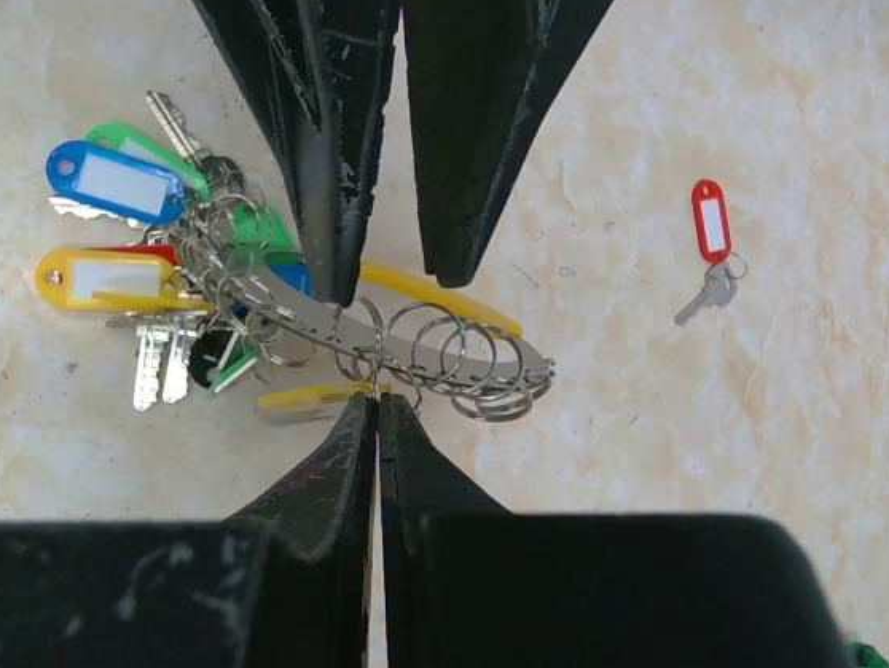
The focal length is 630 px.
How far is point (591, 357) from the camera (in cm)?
32.7
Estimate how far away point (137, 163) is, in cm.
22.7
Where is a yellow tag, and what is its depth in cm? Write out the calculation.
Pixel: (77, 279)
Edge pixels: (35, 276), (178, 284)
Apparent size = sqrt((178 - 35)^2 + (284 - 276)^2) = 143 px
Physical size ≈ 5.0 cm
Distance from the camera = focal length * physical size / apparent size = 630 * 5.0 / 143 = 22.0 cm
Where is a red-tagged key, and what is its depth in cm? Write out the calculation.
Pixel: (708, 196)
Edge pixels: (705, 179), (717, 262)
Apparent size = sqrt((717 - 705)^2 + (262 - 179)^2) = 84 px
Physical size ≈ 4.9 cm
Distance from the camera = focal length * physical size / apparent size = 630 * 4.9 / 84 = 36.8 cm
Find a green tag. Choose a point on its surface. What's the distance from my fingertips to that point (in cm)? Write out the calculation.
Where the fingertips would meet: pixel (382, 405), depth ≈ 14.9 cm
Green tag: pixel (117, 136), depth ≈ 23.3 cm
Forward = object depth - fingertip depth = 23.3 - 14.9 = 8.4 cm
Right of the fingertips ≈ -10.2 cm
Down from the fingertips ≈ -8.9 cm
Distance = sqrt(forward^2 + right^2 + down^2) = sqrt(8.4^2 + (-10.2)^2 + (-8.9)^2) = 15.9 cm
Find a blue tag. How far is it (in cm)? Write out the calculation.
Pixel: (96, 176)
Edge pixels: (107, 210), (125, 155)
Apparent size = sqrt((125 - 107)^2 + (210 - 155)^2) = 58 px
Physical size ≈ 2.1 cm
Distance from the camera = focal length * physical size / apparent size = 630 * 2.1 / 58 = 22.8 cm
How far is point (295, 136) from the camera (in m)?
0.110
